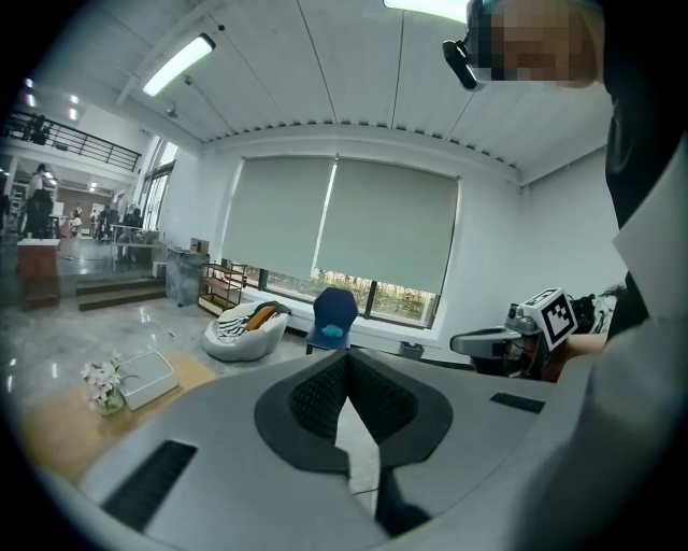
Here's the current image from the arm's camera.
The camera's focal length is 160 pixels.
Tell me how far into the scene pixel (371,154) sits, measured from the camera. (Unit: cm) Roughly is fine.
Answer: 196 centimetres
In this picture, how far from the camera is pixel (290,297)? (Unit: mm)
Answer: 2439 millimetres
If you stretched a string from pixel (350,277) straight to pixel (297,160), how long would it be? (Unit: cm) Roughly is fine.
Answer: 199 centimetres
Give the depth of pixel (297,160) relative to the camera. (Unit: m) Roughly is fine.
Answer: 2.19 metres
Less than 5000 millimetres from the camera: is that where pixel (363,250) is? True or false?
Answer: true
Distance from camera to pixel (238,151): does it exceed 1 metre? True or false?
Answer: true
